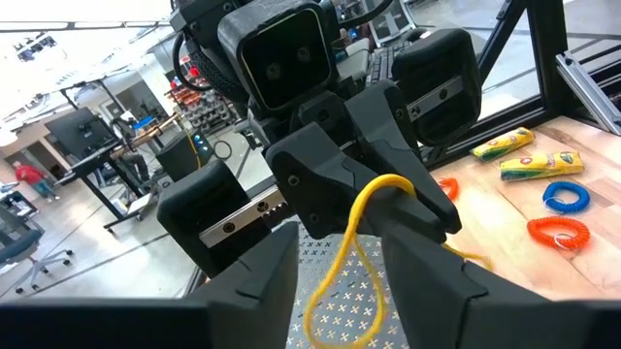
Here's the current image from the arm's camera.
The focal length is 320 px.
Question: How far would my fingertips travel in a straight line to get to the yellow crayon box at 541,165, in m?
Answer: 0.448 m

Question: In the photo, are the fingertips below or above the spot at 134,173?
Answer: below

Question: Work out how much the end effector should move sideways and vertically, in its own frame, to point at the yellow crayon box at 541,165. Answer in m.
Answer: 0.307 m to the right; 0.077 m down

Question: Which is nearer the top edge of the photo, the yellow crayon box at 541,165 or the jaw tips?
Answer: the yellow crayon box at 541,165

